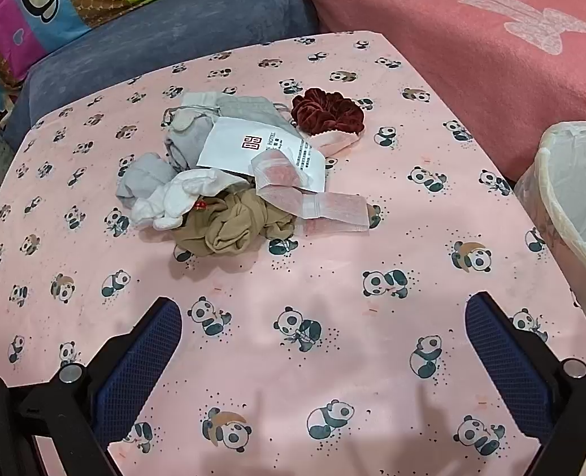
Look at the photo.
Input: How much distance separates the camera from point (506, 344), in metres? Reply in plain English.
Output: 0.080 meters from the camera.
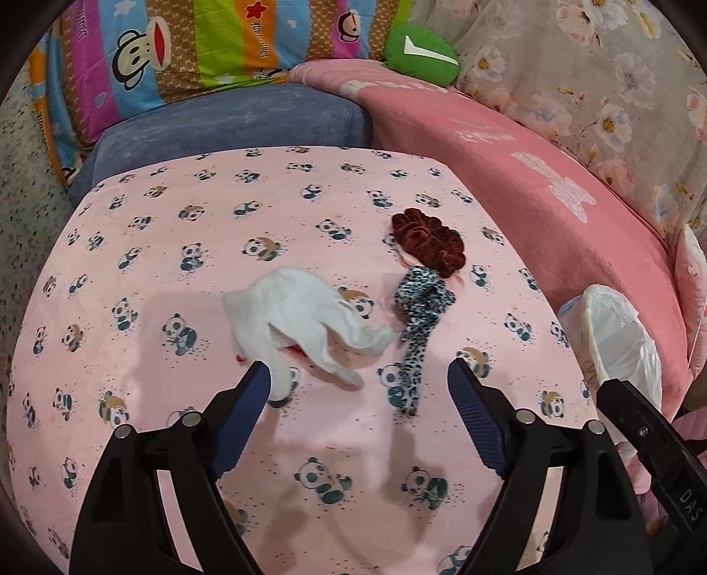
Input: How much distance separates the camera from the pink panda-print cloth near (176, 230), in metres? Reply in plain English.
Output: 0.239 meters from the camera.
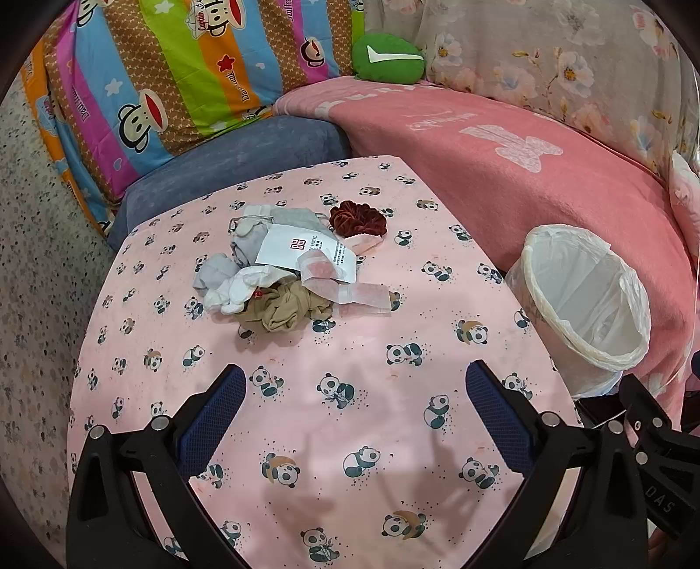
Input: How much distance separates the camera from the pink panda-print counter near (306, 437), in metres? Reply in plain English.
Output: 0.204 meters from the camera.
